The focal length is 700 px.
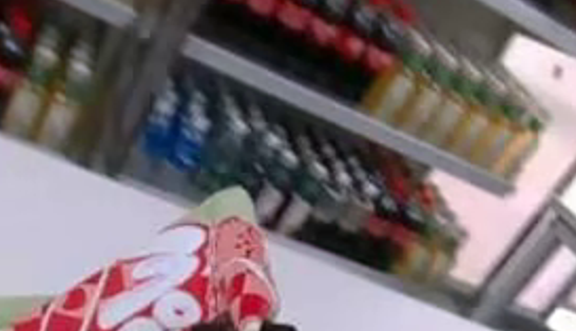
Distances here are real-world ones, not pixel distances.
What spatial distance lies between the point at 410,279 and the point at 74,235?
134.2cm

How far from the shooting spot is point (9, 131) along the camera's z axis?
1.304 metres

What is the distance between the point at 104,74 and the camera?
1.329 m

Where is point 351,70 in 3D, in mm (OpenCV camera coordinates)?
(128, -201, 1498)

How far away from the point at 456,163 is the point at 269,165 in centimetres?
43.2

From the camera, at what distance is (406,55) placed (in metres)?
1.502

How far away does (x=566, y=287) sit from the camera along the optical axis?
2717mm

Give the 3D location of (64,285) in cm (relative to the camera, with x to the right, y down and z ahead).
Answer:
(-13.6, 7.3, 40.8)

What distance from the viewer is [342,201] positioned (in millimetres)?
1572

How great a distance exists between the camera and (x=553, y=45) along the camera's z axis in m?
1.712

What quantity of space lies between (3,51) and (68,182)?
0.850 metres

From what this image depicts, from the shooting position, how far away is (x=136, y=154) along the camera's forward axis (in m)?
1.401

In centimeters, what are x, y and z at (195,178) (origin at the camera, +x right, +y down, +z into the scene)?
(-20.2, 2.7, 146.9)

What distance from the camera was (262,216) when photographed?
153.7 centimetres

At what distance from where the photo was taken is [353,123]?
150.2 cm

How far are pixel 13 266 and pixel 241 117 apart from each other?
117.6 cm
